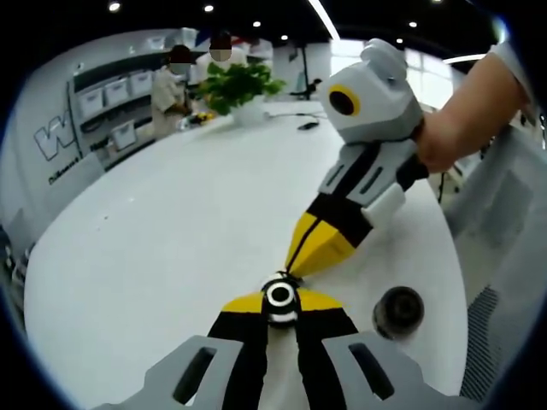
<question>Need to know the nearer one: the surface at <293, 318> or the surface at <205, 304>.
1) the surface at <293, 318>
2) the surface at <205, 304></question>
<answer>1</answer>
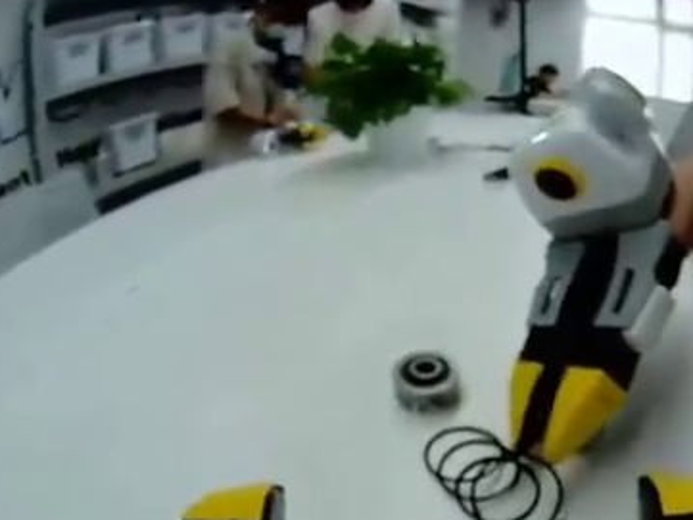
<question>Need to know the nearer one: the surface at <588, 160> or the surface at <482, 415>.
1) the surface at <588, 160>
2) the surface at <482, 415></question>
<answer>1</answer>
